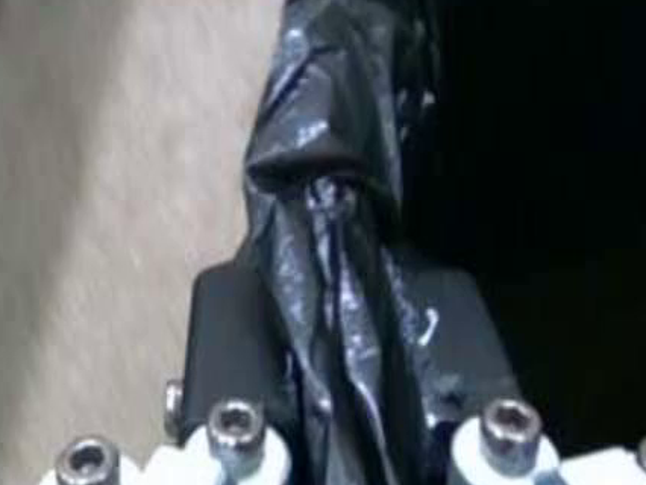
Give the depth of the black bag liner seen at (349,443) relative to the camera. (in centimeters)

Around 8.9 centimeters.

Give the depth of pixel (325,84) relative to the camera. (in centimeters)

Around 11.3 centimeters.

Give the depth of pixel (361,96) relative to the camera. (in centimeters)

Around 11.4 centimeters.

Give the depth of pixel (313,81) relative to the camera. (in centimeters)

Around 11.4 centimeters.

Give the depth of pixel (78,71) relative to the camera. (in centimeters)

Around 69.6 centimeters.

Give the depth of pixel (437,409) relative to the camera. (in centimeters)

Around 9.0 centimeters.

